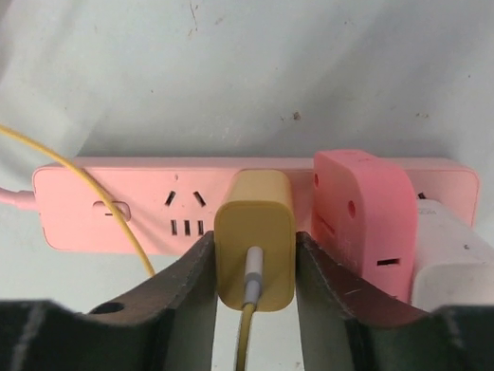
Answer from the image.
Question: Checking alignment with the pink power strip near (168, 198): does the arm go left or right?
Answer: left

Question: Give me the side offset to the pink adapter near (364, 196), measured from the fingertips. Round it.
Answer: right by 3 centimetres

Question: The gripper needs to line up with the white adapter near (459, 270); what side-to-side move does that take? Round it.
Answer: right by 6 centimetres

